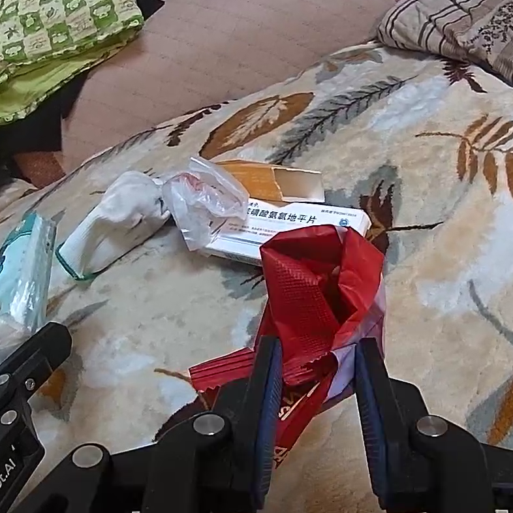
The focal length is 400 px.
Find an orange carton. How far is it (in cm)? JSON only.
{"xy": [276, 182], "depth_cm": 26.5}
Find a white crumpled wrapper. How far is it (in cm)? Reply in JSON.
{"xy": [119, 218], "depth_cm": 27.1}
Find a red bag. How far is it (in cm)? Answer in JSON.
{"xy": [322, 283], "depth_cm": 10.9}
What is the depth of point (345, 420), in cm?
16.8
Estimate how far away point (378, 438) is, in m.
0.075
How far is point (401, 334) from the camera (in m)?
0.196
